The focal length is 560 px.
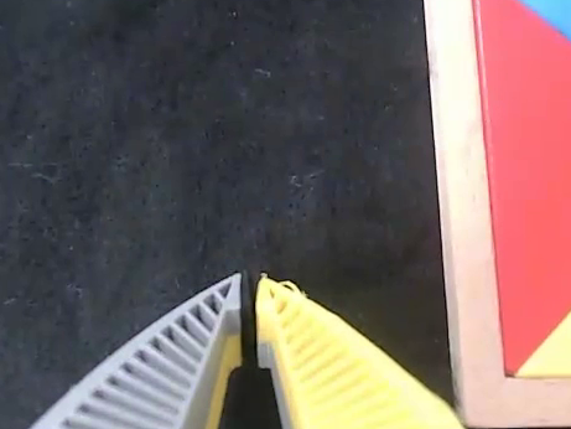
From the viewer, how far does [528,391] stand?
12.6 cm

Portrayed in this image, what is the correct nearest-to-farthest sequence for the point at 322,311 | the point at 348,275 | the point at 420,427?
the point at 420,427
the point at 322,311
the point at 348,275

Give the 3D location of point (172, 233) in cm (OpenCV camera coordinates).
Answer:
(-2.8, 0.5, 13.8)

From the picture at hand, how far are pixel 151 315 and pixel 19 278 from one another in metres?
0.034

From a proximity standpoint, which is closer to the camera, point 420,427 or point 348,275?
point 420,427

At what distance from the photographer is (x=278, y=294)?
4.70 inches

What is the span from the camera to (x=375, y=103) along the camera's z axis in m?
0.139

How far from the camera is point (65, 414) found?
83mm

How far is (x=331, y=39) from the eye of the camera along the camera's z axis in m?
0.141

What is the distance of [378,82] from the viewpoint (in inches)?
5.50

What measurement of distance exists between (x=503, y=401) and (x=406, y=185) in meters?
0.052

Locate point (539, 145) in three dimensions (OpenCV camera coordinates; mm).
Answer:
(59, -16, 132)

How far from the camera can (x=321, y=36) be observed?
0.141m

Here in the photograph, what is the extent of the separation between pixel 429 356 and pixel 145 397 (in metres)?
0.070

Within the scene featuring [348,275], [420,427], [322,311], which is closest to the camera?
[420,427]

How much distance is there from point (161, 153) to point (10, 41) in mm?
50

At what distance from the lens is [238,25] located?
0.467 ft

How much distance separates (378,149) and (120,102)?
66 millimetres

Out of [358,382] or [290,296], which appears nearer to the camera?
[358,382]

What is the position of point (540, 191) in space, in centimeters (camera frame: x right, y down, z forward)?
(5.8, -0.5, 13.1)

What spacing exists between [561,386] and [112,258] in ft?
0.350

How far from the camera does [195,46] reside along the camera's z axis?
14.2 cm

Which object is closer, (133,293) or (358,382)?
(358,382)
